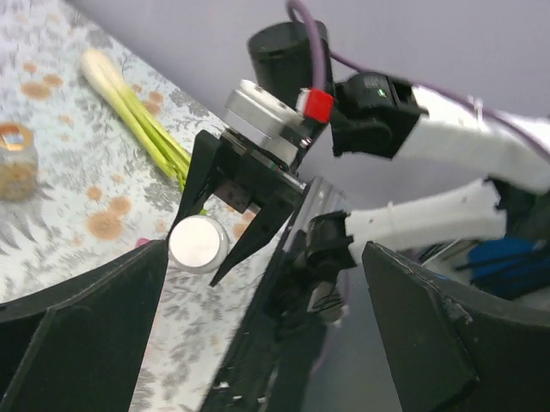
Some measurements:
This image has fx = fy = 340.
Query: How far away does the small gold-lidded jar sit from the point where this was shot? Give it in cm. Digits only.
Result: 36.8
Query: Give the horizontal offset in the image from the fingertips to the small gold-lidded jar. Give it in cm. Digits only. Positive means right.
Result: -27.6
